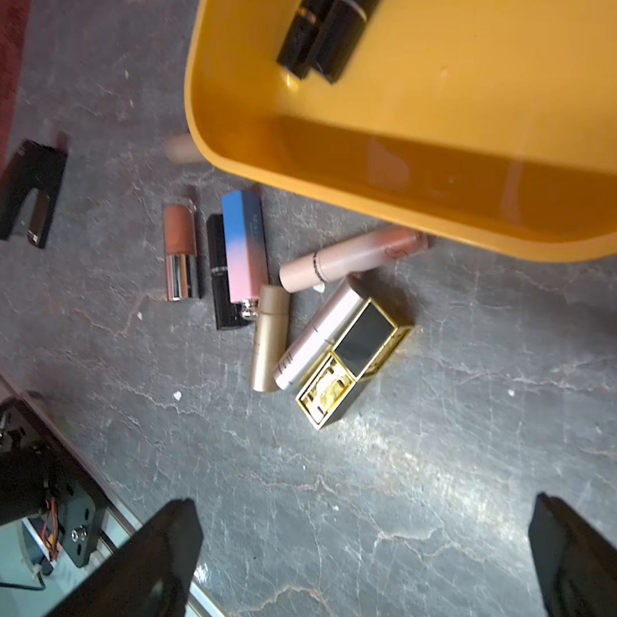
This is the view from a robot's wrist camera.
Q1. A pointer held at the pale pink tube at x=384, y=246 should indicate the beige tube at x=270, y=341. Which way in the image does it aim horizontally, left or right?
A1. left

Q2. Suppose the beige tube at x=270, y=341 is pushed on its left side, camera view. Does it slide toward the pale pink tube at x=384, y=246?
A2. yes

